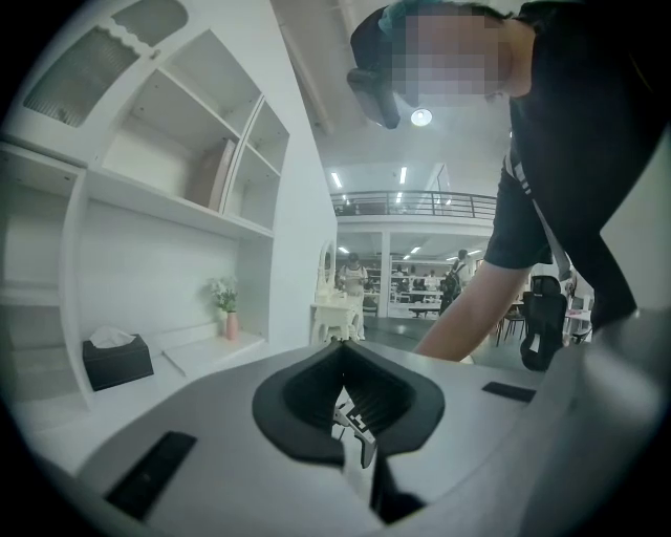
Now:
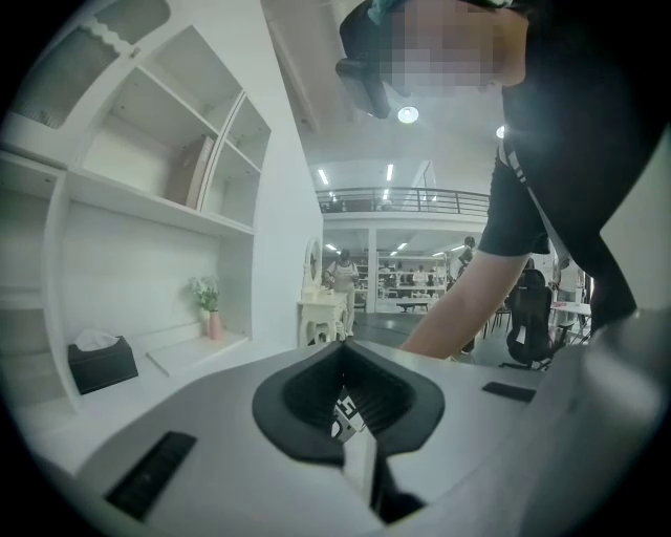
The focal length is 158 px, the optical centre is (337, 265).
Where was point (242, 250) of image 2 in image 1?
[262, 252]
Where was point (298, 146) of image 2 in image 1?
[313, 150]
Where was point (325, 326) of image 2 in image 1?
[338, 329]
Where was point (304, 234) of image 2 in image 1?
[319, 237]
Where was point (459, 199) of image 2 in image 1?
[474, 203]
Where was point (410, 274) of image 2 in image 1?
[423, 278]
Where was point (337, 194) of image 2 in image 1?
[350, 197]
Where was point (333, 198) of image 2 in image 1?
[347, 201]
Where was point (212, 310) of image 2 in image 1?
[230, 311]
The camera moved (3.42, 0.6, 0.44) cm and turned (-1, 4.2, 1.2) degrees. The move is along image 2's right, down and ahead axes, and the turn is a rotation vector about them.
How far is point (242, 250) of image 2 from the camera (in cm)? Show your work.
In image 1: (262, 252)
Lens distortion: too large to triangulate
Estimated depth ≈ 69.0 cm
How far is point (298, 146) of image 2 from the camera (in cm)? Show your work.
In image 1: (313, 150)
Lens distortion: too large to triangulate
Estimated depth ≈ 158.1 cm
